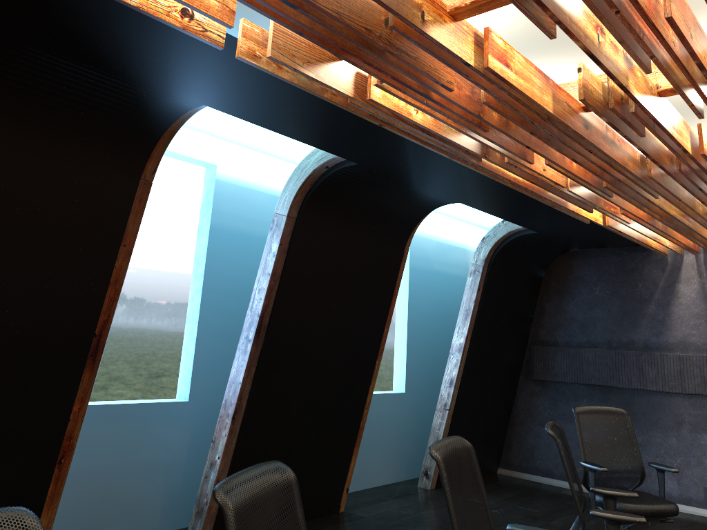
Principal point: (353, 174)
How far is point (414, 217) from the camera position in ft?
20.1

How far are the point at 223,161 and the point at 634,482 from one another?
4.74 metres

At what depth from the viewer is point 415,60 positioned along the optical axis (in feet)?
9.20

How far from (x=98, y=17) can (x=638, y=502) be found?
16.9ft

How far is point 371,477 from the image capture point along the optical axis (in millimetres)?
7176

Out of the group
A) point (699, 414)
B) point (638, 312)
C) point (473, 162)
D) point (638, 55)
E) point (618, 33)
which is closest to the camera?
point (618, 33)

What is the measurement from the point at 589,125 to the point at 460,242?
231 inches

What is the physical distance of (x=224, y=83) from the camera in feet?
11.2

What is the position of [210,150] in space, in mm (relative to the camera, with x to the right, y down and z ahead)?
(-1427, -234, 6032)

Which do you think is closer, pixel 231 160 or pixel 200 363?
pixel 200 363

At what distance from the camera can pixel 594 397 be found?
25.6 ft

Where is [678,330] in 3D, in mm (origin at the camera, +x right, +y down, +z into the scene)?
(3955, 1900, 7371)

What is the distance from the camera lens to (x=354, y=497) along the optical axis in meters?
6.69

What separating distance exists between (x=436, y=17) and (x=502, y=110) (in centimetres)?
90

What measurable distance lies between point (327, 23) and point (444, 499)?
6202 mm

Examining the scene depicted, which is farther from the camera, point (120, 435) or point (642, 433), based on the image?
point (642, 433)

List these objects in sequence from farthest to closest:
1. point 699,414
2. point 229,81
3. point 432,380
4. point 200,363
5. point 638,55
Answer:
point 432,380, point 699,414, point 200,363, point 229,81, point 638,55

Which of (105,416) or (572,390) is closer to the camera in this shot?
(105,416)

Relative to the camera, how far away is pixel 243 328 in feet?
16.8

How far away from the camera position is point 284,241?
510 cm

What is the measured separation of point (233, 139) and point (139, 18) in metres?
3.39

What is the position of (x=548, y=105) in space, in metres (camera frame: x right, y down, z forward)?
(1.04, -0.36, 3.22)

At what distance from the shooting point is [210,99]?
12.0ft
